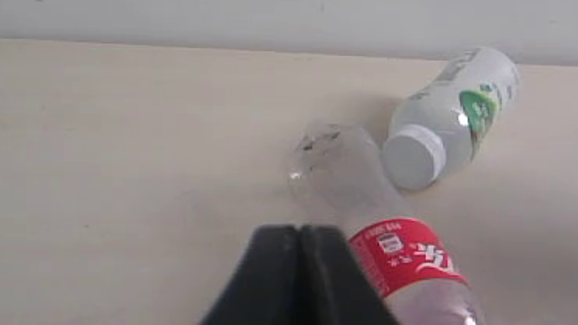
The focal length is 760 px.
**Quick one: fingertip distance to the bottle located at (440, 128) (centimetres)? Return JSON.**
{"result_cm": 41.9}

